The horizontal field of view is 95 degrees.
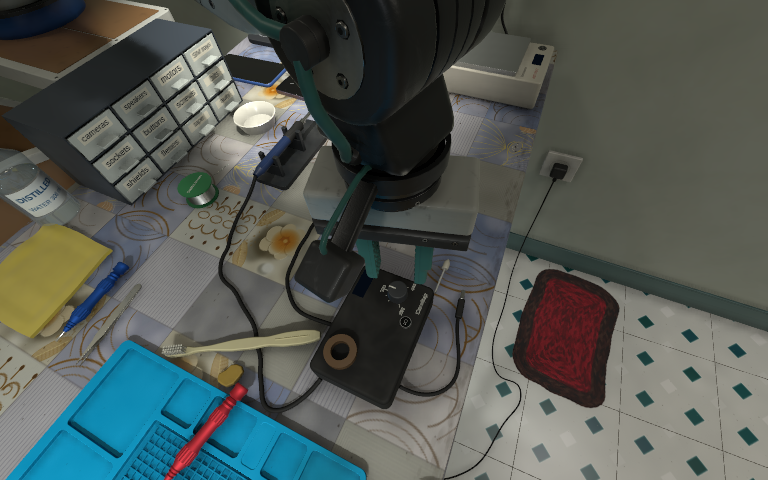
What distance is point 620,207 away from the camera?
0.950 m

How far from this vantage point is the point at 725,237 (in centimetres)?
88.8

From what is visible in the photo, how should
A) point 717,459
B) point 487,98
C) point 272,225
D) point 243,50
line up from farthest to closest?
point 717,459 → point 243,50 → point 487,98 → point 272,225

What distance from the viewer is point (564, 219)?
1068 millimetres

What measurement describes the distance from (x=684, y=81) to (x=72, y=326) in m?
1.056

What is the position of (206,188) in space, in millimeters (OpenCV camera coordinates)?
(-253, -74, 501)

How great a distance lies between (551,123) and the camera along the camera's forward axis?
2.779ft

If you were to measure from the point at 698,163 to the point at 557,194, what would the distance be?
1.004 ft

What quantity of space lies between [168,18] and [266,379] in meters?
0.678

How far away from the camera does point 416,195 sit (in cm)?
20.5

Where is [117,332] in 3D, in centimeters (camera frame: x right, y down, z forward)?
(-31.4, 10.9, 41.4)

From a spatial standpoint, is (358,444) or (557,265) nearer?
(358,444)

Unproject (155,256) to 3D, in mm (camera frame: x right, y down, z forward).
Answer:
(-307, 22, 471)

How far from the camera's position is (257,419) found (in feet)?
1.136

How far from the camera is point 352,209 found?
18.5 cm

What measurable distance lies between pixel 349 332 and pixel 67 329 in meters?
0.338

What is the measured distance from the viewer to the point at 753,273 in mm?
936

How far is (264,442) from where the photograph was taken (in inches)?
13.21

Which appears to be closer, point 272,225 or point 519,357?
point 272,225

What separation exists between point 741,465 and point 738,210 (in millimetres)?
649

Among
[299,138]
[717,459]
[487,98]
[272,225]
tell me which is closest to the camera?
[272,225]

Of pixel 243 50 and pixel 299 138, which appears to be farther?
pixel 243 50

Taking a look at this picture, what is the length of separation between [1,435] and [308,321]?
1.064ft
